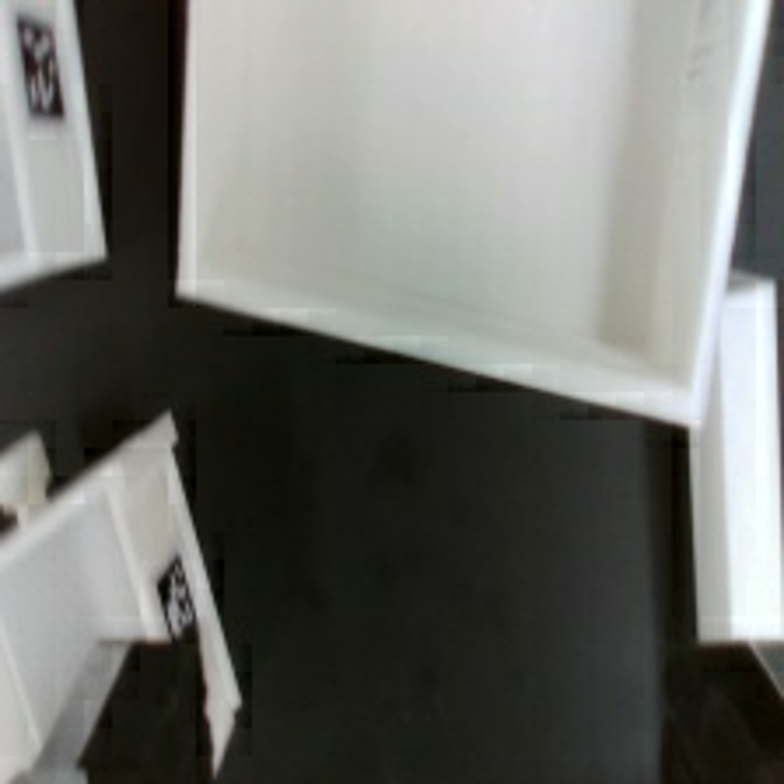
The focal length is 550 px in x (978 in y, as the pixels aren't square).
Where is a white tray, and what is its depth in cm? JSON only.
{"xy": [540, 194], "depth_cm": 14.0}
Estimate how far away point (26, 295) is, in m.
0.25
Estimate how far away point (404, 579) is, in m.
0.25
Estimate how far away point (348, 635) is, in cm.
25.8
